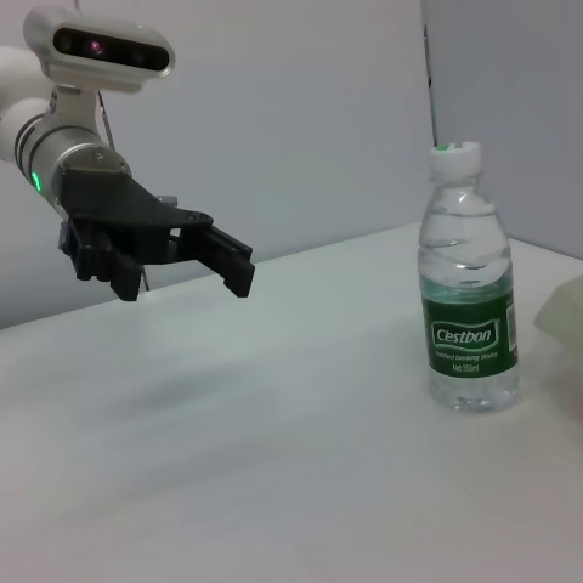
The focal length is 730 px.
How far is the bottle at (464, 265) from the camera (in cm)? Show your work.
Actual span ≈ 18.2 cm
Edge pixels: (455, 144), (476, 411)
Apparent span = √((476 − 455)² + (411 − 144)²) = 268 px
Depth = focal length × actual span ÷ apparent span = 730 × 18.2 ÷ 268 = 49.6 cm
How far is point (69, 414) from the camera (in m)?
0.611
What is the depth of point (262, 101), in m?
0.877
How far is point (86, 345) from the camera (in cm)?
75.6
